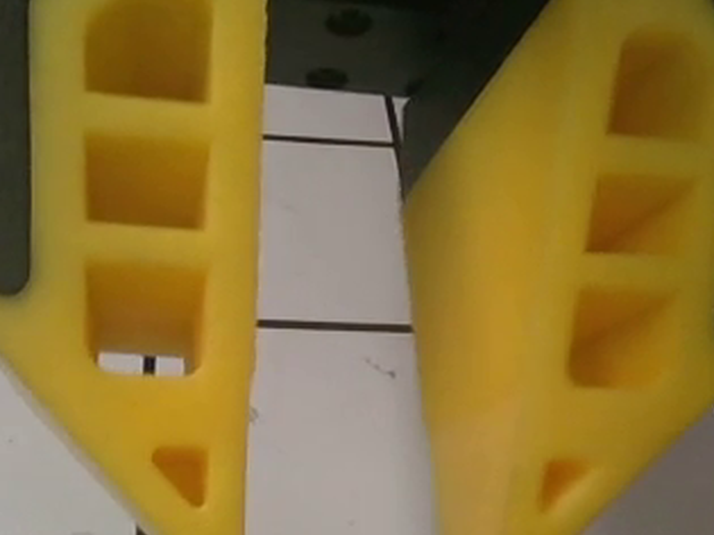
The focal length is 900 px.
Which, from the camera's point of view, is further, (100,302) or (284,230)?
(284,230)

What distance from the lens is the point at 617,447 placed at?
88 millimetres

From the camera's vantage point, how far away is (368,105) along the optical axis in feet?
1.324

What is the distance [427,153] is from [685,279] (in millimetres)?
45

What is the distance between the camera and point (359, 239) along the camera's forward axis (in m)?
0.347

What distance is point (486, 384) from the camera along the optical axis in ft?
0.310

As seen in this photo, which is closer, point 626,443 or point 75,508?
point 626,443

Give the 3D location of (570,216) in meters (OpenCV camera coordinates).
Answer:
(0.020, -0.005, 0.086)

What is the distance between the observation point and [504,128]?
0.321 feet

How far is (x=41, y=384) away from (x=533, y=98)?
0.054 m

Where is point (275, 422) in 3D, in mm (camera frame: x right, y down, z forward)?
(-26, 50, 283)

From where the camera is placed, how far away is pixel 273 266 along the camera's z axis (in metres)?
0.328

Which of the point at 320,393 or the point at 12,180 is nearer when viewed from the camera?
the point at 12,180

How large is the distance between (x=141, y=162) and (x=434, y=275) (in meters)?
0.047

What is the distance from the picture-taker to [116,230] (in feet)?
0.253

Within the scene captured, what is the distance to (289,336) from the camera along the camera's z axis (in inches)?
12.13

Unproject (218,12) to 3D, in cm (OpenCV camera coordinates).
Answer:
(-1.2, -2.1, 7.7)

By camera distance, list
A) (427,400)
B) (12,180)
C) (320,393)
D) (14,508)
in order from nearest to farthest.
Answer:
(12,180) → (427,400) → (14,508) → (320,393)

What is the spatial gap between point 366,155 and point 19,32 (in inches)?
12.20

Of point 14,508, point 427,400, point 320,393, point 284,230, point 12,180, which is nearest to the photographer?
point 12,180

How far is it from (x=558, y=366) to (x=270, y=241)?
0.257 meters

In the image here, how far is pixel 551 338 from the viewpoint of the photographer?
0.086 meters

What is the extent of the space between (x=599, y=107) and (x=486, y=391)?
30 millimetres
